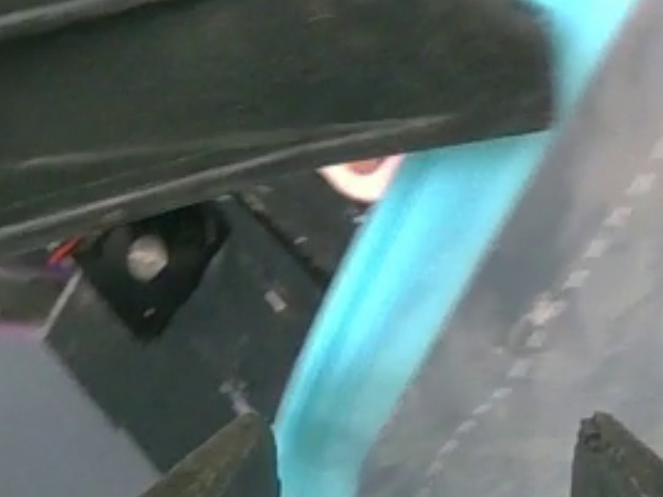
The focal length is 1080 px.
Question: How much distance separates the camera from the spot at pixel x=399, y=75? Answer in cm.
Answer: 11.9 centimeters

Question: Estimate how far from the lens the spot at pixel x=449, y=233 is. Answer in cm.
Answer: 13.5 centimeters

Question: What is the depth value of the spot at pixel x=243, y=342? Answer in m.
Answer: 0.462 meters

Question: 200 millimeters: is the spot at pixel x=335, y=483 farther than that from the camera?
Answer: no

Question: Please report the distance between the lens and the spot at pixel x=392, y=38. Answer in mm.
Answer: 116 millimeters

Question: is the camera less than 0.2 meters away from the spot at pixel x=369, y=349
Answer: yes

